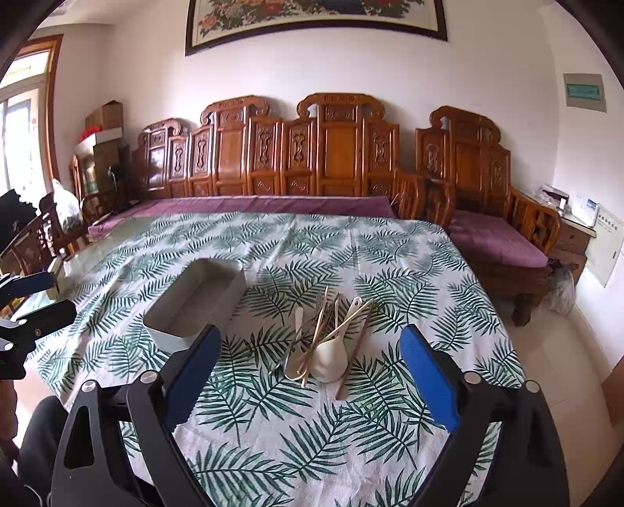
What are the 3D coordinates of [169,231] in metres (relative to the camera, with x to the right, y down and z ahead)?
(-0.491, -0.111, 0.730)

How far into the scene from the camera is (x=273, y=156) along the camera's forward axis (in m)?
1.353

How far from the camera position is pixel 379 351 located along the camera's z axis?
0.332 meters

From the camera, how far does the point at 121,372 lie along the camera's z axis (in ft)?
0.882

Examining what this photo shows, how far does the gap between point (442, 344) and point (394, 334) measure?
8.5 centimetres

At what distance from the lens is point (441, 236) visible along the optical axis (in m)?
0.666

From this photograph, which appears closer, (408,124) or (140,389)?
(140,389)

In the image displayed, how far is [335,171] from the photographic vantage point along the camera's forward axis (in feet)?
4.333

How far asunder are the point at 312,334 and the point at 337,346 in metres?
0.064

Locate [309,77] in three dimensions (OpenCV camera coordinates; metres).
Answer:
(-0.006, -1.133, 1.148)

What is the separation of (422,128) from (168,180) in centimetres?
179.9

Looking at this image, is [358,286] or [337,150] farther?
[337,150]

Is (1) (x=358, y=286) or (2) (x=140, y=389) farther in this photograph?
(1) (x=358, y=286)

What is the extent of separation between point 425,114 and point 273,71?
3.227 feet

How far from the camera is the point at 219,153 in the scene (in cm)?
140.0

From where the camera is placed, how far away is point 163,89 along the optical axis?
124.5 cm

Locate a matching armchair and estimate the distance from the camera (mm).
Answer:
(491, 218), 1120 mm

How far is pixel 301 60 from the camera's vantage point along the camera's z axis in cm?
109.1
